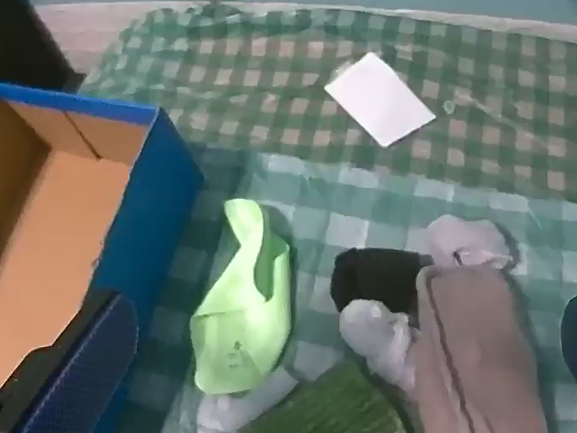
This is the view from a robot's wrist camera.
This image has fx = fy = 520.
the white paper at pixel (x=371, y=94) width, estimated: 11.5 centimetres
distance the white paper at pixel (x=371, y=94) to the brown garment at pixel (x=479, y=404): 67.3 centimetres
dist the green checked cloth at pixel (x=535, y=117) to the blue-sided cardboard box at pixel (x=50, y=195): 77.9 centimetres
